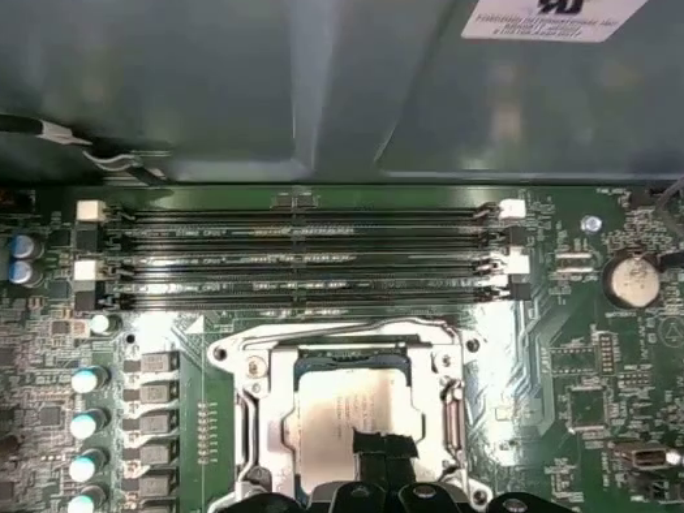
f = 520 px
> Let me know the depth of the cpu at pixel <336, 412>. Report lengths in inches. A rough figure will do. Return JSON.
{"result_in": 7}
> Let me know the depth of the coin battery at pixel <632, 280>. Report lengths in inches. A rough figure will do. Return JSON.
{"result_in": 8}
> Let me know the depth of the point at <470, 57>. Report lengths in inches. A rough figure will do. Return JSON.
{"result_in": 4}
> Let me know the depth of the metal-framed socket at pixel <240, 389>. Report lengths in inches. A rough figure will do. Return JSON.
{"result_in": 7}
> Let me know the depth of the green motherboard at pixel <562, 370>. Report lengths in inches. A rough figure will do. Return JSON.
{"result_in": 8}
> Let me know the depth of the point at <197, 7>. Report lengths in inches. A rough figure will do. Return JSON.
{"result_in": 4}
